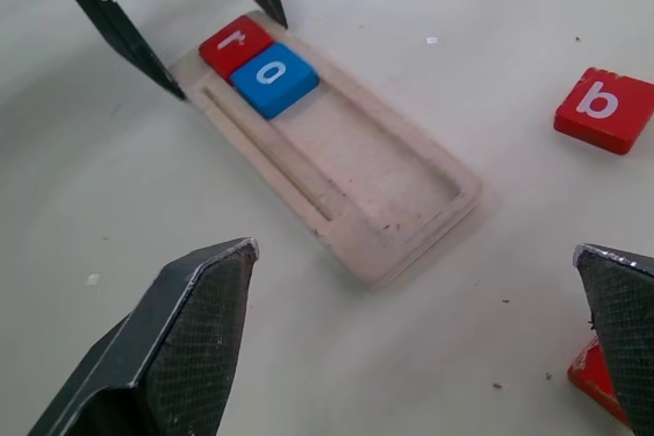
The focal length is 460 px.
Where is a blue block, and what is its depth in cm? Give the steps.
Pixel: (275, 79)
Endpoints: (247, 100), (301, 59)
Size in pixels = √((301 - 247)² + (100 - 59)²) = 68 px
True size ≈ 3.4 cm
Distance = focal length × true size / size in pixels = 460 × 3.4 / 68 = 23.0 cm
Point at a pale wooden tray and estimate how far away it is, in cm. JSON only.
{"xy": [372, 184], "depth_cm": 18.6}
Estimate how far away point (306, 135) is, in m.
0.207
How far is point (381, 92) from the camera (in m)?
0.216
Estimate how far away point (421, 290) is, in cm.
15.6
